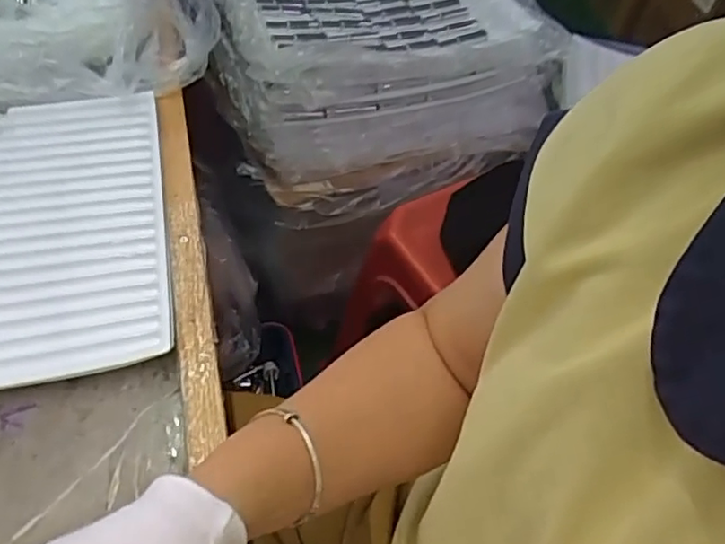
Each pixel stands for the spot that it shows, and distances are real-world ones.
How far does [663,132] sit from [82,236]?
18.28 inches

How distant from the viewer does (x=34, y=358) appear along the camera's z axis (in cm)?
45.3

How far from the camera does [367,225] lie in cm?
101.5

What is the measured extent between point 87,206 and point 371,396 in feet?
1.159

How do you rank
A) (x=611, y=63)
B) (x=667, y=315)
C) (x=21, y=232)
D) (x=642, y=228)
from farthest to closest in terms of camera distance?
1. (x=611, y=63)
2. (x=21, y=232)
3. (x=642, y=228)
4. (x=667, y=315)

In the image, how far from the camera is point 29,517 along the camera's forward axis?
413 mm

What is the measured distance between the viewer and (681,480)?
0.210 m

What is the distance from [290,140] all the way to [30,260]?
0.439 metres

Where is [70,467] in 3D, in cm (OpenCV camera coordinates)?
(-20.6, 13.8, 43.6)

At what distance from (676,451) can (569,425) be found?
0.039 metres

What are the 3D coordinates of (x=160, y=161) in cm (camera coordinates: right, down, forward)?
(-19.8, -10.9, 60.1)

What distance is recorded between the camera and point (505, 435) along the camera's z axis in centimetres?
27.4

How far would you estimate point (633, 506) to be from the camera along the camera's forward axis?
22.1 cm

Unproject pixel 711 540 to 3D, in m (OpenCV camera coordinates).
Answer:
(0.105, 0.081, 0.199)

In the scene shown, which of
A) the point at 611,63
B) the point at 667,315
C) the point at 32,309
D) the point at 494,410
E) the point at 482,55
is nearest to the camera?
the point at 667,315

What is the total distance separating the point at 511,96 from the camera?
0.992m

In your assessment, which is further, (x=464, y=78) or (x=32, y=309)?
(x=464, y=78)

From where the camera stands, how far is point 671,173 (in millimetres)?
230

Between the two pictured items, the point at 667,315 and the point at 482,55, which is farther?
the point at 482,55

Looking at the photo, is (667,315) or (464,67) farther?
(464,67)

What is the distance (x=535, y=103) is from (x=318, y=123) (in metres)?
0.369

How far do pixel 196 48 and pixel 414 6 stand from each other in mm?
405

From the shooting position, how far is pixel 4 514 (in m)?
0.412
